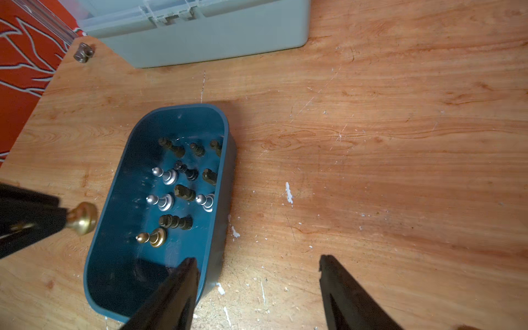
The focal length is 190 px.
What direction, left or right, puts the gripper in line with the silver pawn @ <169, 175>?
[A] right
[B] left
B

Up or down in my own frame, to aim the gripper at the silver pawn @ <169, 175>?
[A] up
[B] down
B

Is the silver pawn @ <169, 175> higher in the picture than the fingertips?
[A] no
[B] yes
B

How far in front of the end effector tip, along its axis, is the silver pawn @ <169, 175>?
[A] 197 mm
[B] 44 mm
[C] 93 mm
A

